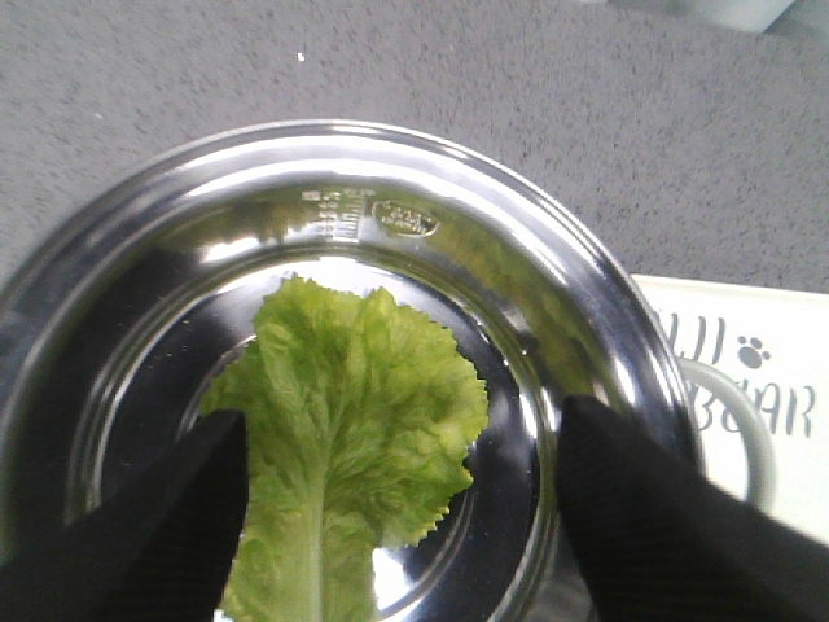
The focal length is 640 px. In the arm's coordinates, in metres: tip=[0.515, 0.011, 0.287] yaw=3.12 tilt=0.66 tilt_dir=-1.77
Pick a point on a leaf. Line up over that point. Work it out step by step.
Leaf: at (358, 394)
Going straight down, the gripper lands at: (342, 454)
Error right in the picture: about 0.006 m
Error up in the picture: about 0.023 m
Picture right, in the arm's axes = (cos(yaw), sin(yaw)) = (cos(3.12), sin(3.12)) = (-1.000, 0.022)
Picture up, in the arm's axes = (-sin(yaw), cos(yaw)) = (-0.022, -1.000)
Move = error right * picture right + error up * picture up = 0.006 * (-1.000, 0.022) + 0.023 * (-0.022, -1.000) = (-0.007, -0.023) m
Target = tip + move = (0.515, 0.011) + (-0.007, -0.023) = (0.508, -0.012) m
Distance to move = sqrt((-0.007)^2 + (-0.023)^2) = 0.024 m
Lined up before the move (within 0.02 m)? 0.024 >= 0.02, so no
